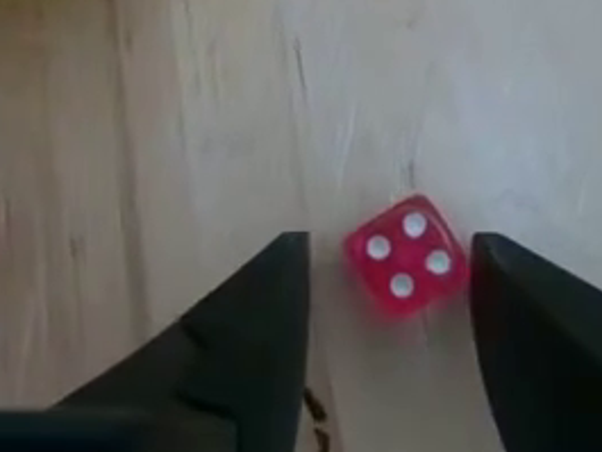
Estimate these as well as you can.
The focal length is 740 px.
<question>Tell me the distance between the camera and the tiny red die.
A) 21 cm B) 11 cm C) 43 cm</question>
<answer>B</answer>
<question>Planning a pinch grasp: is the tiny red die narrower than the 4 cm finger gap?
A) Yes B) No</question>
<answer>A</answer>
